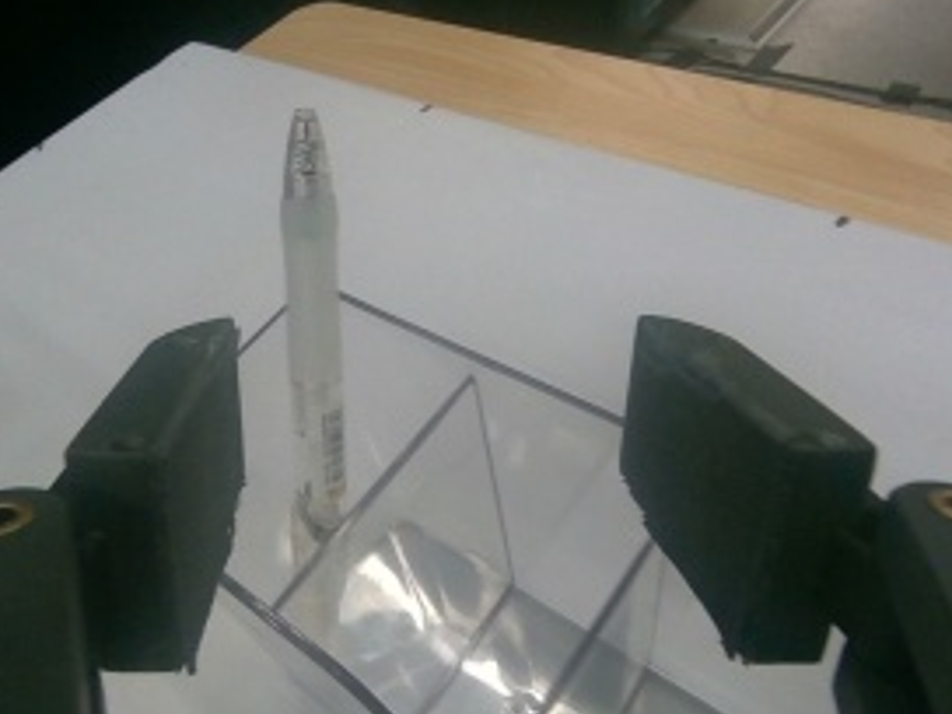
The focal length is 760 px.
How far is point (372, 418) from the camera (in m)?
0.170
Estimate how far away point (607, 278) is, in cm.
29.0
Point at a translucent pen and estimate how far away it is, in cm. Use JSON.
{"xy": [306, 215], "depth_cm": 14.7}
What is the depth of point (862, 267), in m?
0.266
